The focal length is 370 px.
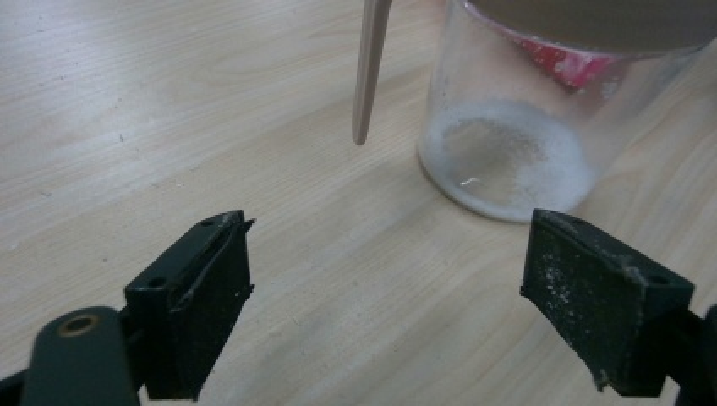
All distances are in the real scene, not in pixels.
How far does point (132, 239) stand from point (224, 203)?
0.036 meters

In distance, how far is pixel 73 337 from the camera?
56mm

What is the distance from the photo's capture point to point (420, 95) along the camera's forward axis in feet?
0.676

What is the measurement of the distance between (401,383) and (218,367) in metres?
0.056

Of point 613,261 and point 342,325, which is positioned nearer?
point 613,261

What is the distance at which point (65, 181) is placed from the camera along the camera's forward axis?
157 millimetres

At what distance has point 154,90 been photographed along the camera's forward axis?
0.662ft

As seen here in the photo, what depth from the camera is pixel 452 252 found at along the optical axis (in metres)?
0.142

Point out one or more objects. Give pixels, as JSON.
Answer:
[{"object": "thin beige strip", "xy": [369, 68]}, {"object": "jar", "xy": [508, 127]}]

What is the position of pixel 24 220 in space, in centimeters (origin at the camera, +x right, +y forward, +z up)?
(-13.2, 14.3, -0.7)

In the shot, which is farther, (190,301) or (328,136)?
(328,136)

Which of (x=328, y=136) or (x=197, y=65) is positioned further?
(x=197, y=65)

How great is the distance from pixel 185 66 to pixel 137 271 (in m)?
0.139

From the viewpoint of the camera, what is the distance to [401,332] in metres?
0.122

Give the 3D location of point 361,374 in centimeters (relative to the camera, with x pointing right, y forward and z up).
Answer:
(0.1, 11.3, -5.3)

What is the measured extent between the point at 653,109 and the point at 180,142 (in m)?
0.257

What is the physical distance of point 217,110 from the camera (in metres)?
0.192

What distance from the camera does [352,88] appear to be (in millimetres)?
209
